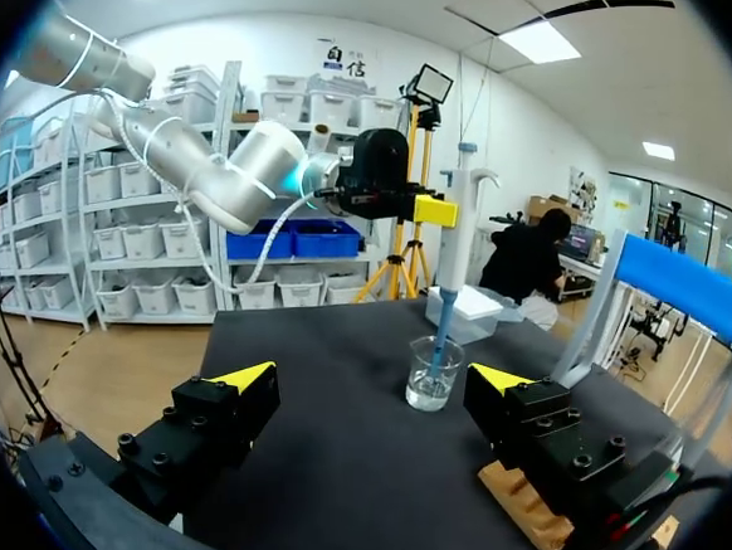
[request] Camera distance of the surface at 439,365?
[reply] ~1.0 feet
[request] The surface at 361,53 or the surface at 180,351: which one is farther away from the camera?
[reply] the surface at 361,53
[request] Which has the larger distance to the camera, the surface at 174,220 or the surface at 327,379?
[reply] the surface at 174,220
